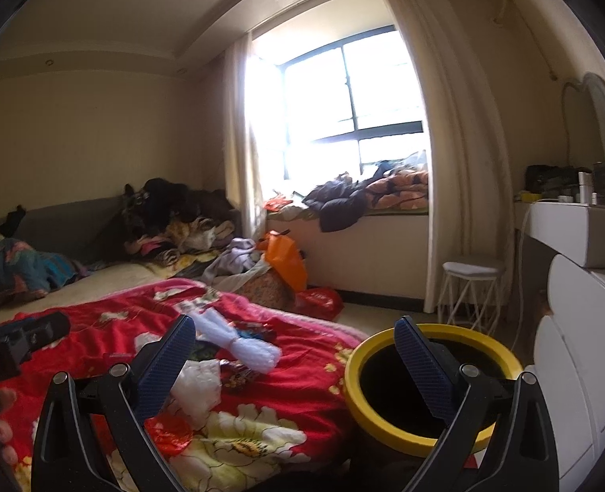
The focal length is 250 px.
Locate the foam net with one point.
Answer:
[242, 344]

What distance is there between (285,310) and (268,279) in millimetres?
282

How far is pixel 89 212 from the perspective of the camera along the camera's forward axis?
5.171 feet

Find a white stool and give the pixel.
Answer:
(473,288)

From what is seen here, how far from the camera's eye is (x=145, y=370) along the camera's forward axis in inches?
2.62

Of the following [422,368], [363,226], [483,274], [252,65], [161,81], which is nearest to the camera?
[422,368]

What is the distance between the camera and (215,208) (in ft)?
6.557

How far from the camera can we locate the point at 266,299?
1632mm

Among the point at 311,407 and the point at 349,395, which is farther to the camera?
the point at 311,407

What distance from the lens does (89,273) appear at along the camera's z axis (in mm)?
1222

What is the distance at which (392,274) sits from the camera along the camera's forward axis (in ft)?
5.134

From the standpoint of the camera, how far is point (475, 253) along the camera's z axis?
1139mm

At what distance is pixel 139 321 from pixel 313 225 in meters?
1.485

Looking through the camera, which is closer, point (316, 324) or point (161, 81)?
point (316, 324)

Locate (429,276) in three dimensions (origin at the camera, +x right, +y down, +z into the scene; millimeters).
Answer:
(681, 159, 1179)

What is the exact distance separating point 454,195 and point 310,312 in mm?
1175

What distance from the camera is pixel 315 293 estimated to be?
1.722 metres

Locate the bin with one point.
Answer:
(390, 394)

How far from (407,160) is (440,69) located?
2.327 ft

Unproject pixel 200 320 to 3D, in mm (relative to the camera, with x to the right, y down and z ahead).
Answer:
(-154, 112, 333)
